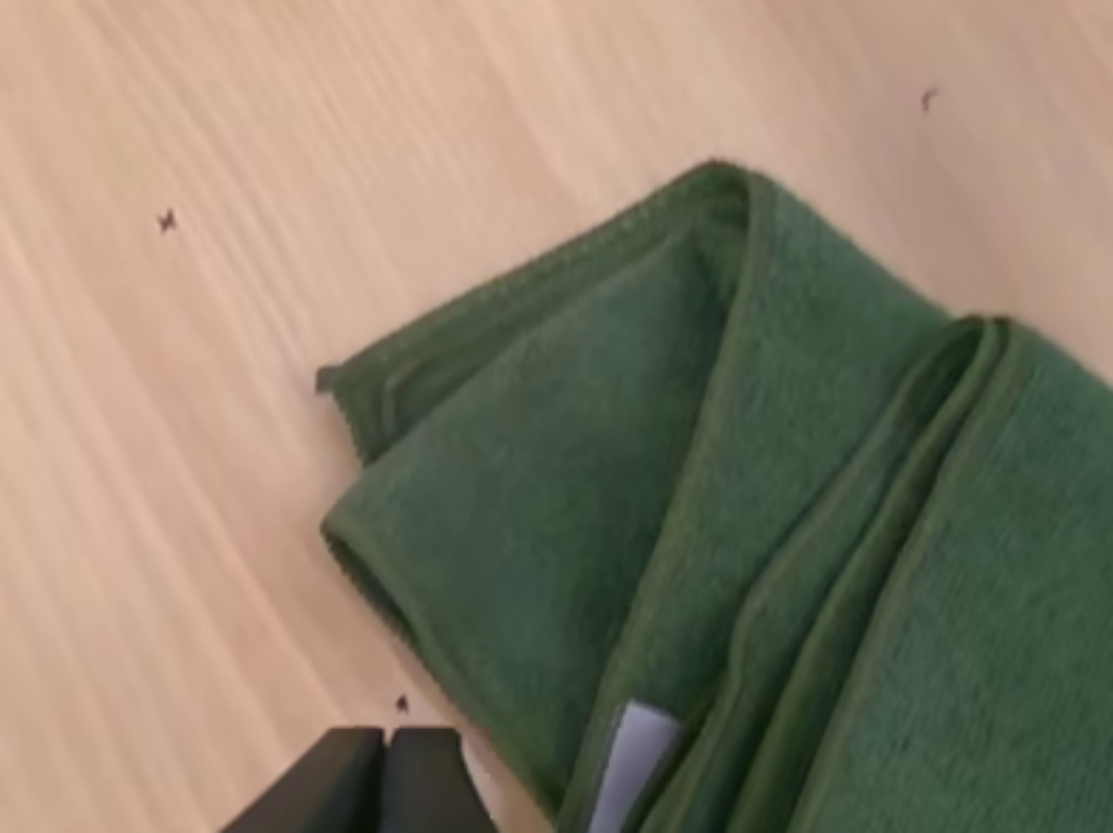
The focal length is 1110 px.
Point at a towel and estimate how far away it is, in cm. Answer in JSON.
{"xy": [978, 655], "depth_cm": 23.2}
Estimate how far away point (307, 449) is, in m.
0.24
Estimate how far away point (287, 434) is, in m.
0.24
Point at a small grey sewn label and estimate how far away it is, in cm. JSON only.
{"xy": [649, 729], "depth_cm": 22.8}
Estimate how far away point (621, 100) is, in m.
0.29
